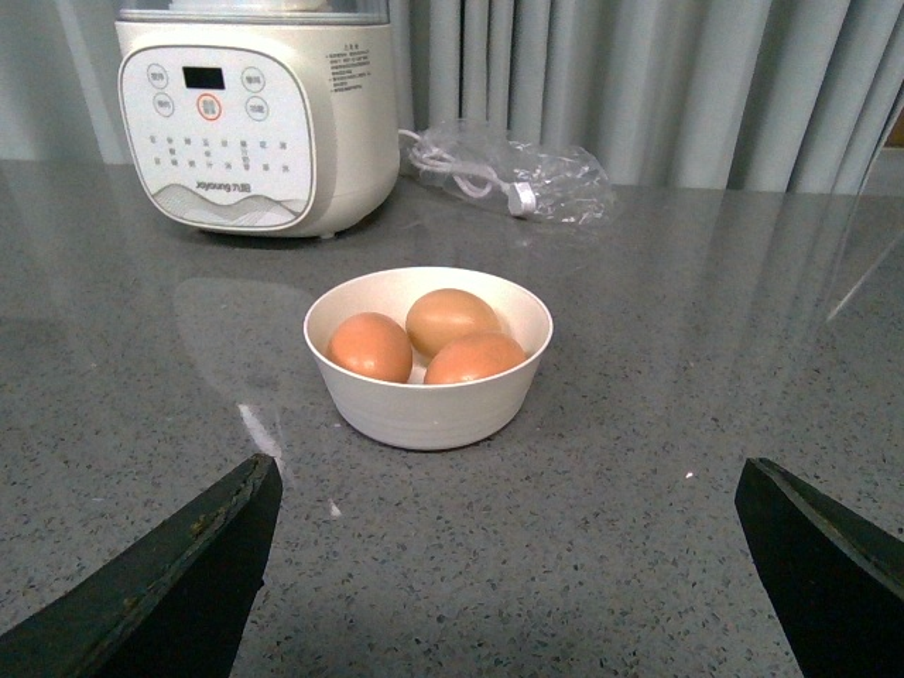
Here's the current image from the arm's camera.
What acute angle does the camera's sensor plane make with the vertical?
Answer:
30 degrees.
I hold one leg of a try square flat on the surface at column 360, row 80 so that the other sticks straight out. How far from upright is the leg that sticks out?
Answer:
86 degrees.
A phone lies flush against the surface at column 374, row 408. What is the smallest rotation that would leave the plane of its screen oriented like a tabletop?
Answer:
74 degrees.
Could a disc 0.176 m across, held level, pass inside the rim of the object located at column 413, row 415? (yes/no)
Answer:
No.
